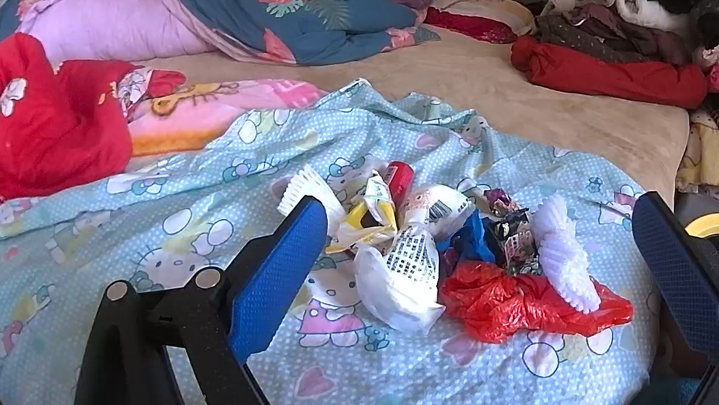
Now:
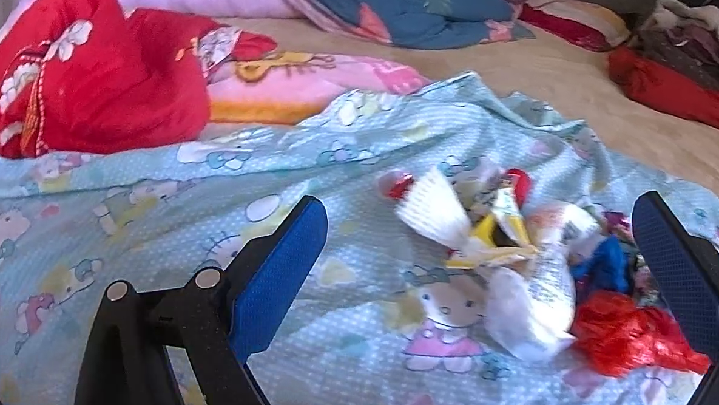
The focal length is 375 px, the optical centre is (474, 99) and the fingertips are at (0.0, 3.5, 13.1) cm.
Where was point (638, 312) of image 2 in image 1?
[503, 278]
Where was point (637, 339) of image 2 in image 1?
[504, 304]
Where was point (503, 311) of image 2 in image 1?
[367, 285]
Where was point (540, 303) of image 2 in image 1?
[399, 275]
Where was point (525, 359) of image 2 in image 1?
[405, 330]
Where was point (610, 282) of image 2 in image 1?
[474, 252]
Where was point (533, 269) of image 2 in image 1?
[394, 245]
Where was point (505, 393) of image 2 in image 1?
[385, 362]
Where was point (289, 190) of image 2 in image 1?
[197, 204]
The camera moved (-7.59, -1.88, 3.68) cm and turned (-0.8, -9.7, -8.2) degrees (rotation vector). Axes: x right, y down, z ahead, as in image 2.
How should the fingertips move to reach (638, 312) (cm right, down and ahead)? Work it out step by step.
In image 1: (503, 278)
Lens distortion: too large to triangulate
Depth by eye ≈ 23.0 cm
Right of the camera ≈ 12.4 cm
Down from the camera ≈ 16.1 cm
Offset = (right, down, depth) − fingertips = (12.4, 16.1, 23.0) − (0.0, 3.5, 13.1) = (12.4, 12.6, 9.9) cm
Between the fingers? no
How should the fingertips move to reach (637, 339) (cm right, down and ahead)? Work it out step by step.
In image 1: (504, 304)
Lens distortion: too large to triangulate
Depth by eye ≈ 21.1 cm
Right of the camera ≈ 11.8 cm
Down from the camera ≈ 17.4 cm
Offset = (right, down, depth) − fingertips = (11.8, 17.4, 21.1) − (0.0, 3.5, 13.1) = (11.8, 13.9, 8.0) cm
Between the fingers? no
